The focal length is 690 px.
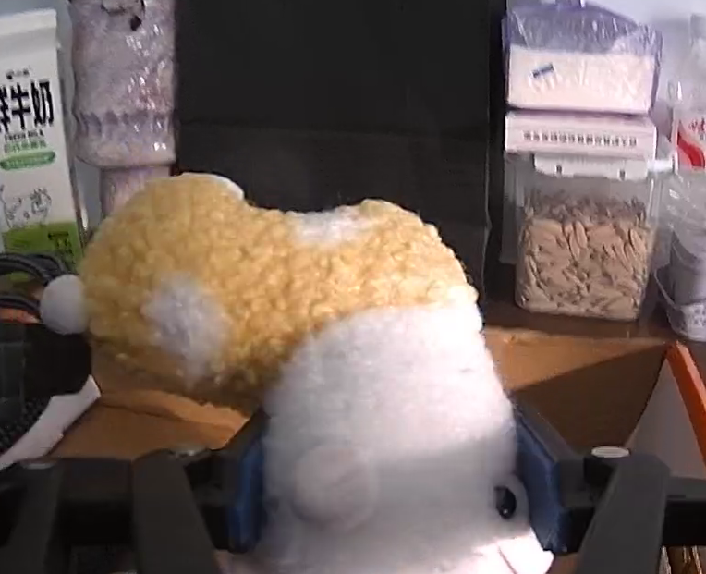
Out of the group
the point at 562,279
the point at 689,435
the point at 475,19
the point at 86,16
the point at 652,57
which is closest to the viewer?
the point at 689,435

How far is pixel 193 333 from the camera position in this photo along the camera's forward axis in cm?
14.1

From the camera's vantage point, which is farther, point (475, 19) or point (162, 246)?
point (475, 19)

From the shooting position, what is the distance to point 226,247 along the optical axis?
5.77 inches

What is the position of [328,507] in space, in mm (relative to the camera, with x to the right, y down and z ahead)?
(-4, 35, 104)

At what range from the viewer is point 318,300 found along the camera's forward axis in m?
0.141

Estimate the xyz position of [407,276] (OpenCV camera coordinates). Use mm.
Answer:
(11, -2, 144)

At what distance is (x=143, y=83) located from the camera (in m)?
0.535

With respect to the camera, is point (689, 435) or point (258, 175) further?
point (258, 175)

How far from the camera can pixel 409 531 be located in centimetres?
10.4

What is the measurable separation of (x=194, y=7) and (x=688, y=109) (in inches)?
15.67

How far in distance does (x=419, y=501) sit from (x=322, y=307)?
0.048m

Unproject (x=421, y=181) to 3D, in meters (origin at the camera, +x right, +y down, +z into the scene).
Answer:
(0.049, -0.075, 0.488)

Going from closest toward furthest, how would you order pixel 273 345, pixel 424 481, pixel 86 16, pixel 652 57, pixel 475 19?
1. pixel 424 481
2. pixel 273 345
3. pixel 652 57
4. pixel 475 19
5. pixel 86 16

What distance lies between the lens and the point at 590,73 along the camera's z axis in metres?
0.407

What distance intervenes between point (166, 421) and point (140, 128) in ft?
0.940

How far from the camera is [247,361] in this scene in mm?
141

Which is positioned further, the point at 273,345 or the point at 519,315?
the point at 519,315

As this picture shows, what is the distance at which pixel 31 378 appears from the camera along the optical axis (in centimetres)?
14.1

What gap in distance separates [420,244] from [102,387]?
0.283m

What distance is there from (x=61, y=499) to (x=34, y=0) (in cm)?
75.6

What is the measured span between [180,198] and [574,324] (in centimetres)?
37.4

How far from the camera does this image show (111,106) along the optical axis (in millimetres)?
538
